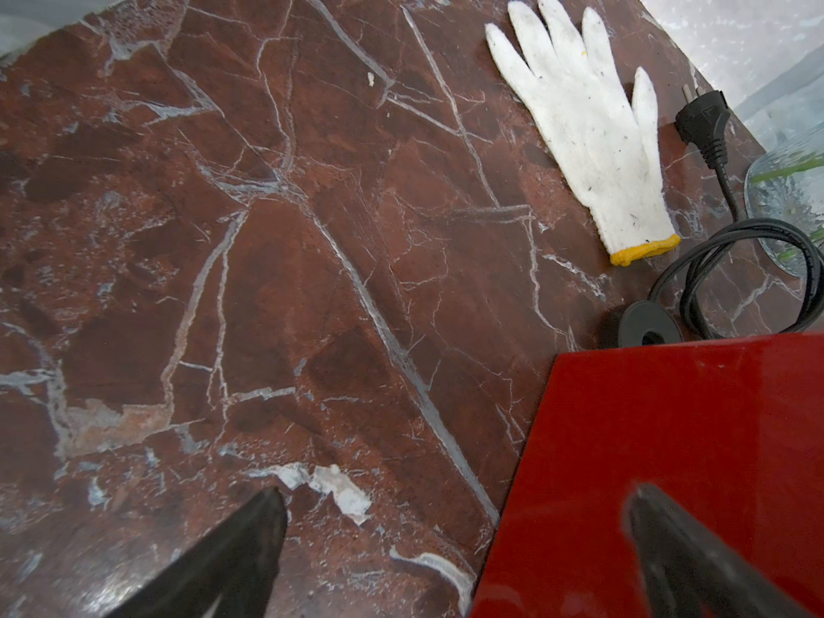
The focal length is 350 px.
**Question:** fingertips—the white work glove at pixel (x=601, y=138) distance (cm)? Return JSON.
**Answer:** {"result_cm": 26.3}

